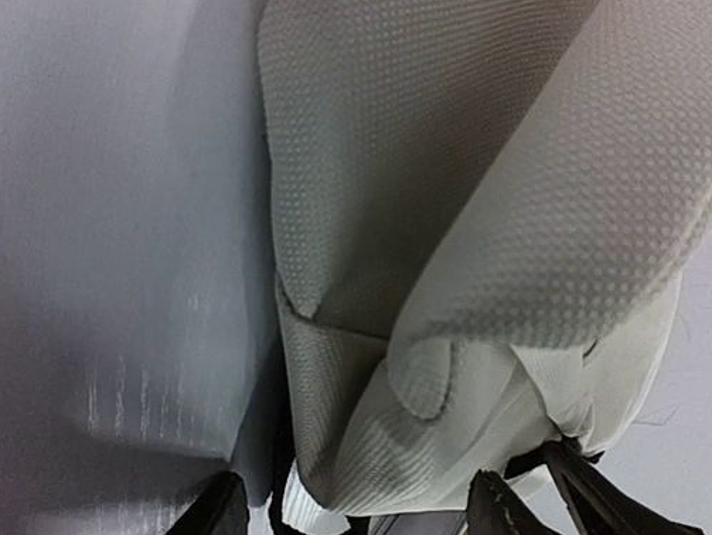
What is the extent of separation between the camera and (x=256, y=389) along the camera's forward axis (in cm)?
9.4

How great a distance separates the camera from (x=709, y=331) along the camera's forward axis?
0.569 metres

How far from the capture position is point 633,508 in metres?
0.146

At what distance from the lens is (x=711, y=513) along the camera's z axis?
0.563m

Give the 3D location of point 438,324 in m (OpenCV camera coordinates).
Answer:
(0.010, 0.007, 0.060)

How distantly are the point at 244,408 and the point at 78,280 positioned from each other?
50 mm

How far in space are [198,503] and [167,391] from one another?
24 mm

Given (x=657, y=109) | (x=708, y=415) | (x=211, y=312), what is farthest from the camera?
(x=708, y=415)

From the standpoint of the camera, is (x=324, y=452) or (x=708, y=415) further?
(x=708, y=415)

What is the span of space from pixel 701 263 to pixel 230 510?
28.02 inches

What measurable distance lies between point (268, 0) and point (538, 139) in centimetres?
3.9

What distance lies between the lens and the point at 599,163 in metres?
0.047

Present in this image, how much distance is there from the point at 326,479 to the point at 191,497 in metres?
0.029

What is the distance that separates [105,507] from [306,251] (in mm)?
57

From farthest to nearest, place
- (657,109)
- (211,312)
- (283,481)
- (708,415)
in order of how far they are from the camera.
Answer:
(708,415)
(283,481)
(211,312)
(657,109)

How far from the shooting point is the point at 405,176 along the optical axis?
6.8cm

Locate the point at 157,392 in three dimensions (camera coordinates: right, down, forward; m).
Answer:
(-0.031, 0.020, 0.070)

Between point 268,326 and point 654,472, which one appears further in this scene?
point 654,472

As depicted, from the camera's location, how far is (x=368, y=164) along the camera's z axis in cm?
6.5

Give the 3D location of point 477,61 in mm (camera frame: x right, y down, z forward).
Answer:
(17, -28, 61)

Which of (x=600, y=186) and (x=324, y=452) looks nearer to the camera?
(x=600, y=186)

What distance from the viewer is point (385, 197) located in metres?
0.069

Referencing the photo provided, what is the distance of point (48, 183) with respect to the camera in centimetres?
4.4
